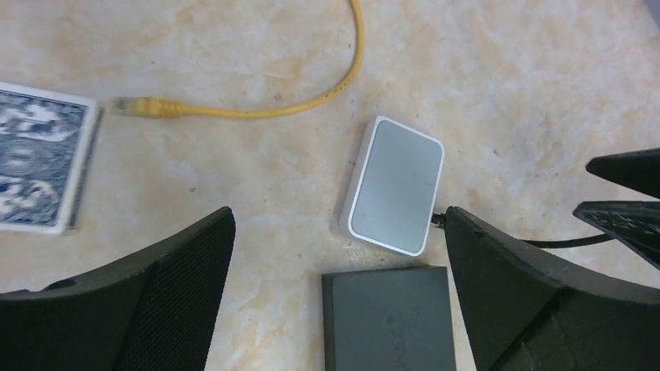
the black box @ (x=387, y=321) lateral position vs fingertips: Right by 3.5 cm
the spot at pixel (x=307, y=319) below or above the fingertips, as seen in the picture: Below
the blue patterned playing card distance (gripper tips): 20.4 cm
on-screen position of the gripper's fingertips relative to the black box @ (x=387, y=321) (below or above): Above
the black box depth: 26.8 cm
